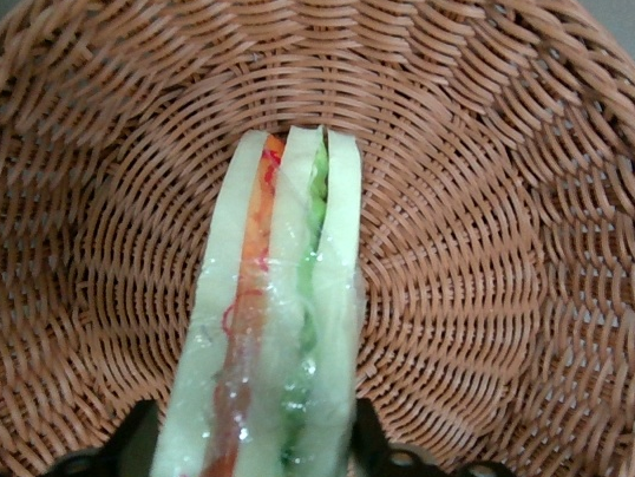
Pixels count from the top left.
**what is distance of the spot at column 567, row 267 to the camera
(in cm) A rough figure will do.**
20 cm, roughly.

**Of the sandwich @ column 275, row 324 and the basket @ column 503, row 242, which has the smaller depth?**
The sandwich, I think.

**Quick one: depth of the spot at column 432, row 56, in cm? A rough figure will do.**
It's roughly 18 cm from the lens.

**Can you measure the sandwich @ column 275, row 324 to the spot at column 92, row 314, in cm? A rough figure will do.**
I get 12 cm.

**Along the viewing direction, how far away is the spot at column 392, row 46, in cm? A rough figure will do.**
About 18 cm.

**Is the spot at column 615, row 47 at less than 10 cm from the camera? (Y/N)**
N

